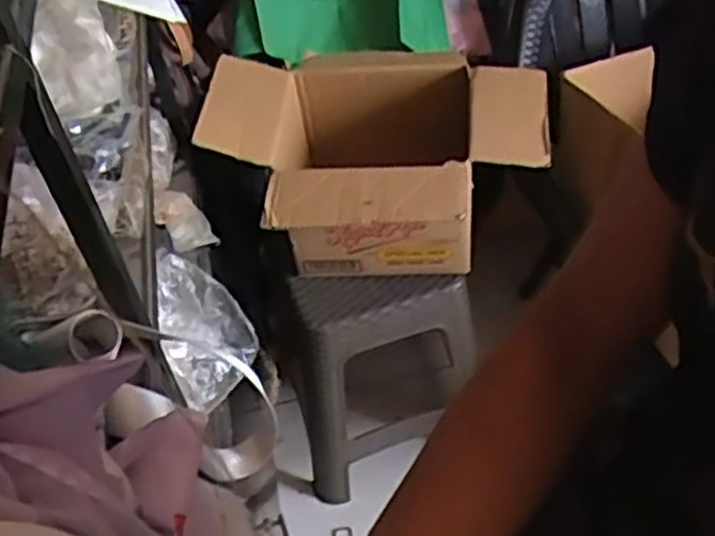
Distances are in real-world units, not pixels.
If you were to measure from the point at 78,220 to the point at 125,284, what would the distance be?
0.229 feet

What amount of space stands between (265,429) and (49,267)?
0.675 feet

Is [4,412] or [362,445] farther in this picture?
[362,445]

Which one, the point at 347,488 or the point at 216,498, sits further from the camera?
the point at 347,488

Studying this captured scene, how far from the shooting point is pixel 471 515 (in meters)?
0.383

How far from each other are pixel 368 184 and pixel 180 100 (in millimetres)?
328

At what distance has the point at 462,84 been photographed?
1.285 metres

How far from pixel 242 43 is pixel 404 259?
0.452m

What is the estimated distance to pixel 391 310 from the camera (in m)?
1.211

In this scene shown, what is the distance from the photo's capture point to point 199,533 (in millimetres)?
505

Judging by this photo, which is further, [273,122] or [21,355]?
[273,122]

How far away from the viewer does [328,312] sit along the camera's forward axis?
121.3cm

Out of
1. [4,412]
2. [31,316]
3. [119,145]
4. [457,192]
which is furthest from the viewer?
[457,192]

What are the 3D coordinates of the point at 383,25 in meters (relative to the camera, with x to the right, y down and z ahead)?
(0.047, -0.446, 1.465)

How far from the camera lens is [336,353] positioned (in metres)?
1.216

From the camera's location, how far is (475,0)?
151.5cm

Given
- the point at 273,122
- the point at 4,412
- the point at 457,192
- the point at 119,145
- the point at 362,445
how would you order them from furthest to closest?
the point at 362,445 > the point at 273,122 > the point at 457,192 > the point at 119,145 > the point at 4,412

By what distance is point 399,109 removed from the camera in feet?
4.176

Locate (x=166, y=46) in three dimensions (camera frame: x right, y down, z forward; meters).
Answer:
(-0.253, -0.293, 1.070)

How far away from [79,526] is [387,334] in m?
0.835

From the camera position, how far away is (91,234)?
54.5 cm

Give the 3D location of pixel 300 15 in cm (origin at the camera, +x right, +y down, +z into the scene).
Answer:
(-9.8, -43.7, 138.8)

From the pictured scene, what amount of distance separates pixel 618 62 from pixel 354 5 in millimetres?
473
